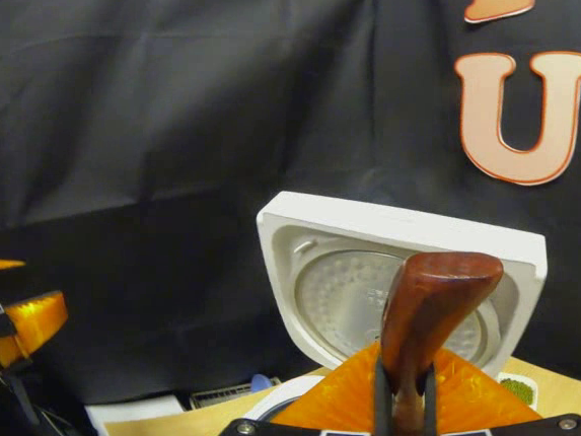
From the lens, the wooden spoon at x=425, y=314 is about 79 mm away.
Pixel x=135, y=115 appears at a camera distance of 589 mm.
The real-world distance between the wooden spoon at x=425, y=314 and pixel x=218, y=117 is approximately 692 mm.
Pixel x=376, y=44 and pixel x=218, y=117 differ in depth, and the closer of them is pixel x=218, y=117.
